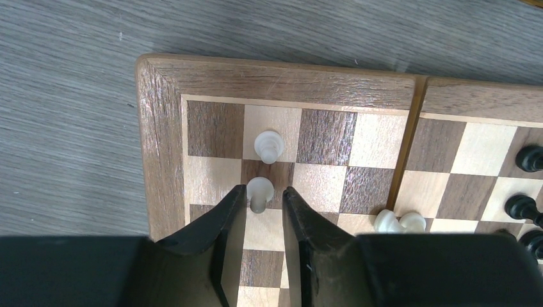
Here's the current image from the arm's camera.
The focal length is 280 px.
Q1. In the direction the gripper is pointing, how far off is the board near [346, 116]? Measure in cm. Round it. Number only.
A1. 3

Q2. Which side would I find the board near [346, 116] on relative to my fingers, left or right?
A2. right

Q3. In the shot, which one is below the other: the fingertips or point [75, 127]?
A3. the fingertips

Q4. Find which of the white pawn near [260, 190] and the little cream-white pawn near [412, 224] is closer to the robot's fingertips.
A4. white pawn

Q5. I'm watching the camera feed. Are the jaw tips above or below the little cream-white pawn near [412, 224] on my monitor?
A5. above

